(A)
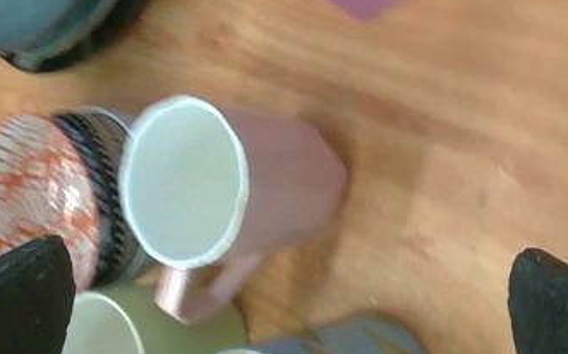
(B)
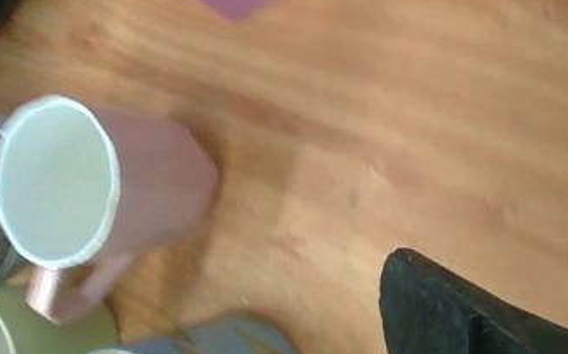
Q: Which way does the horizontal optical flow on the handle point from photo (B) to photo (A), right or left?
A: right
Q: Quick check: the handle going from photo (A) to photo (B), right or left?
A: left
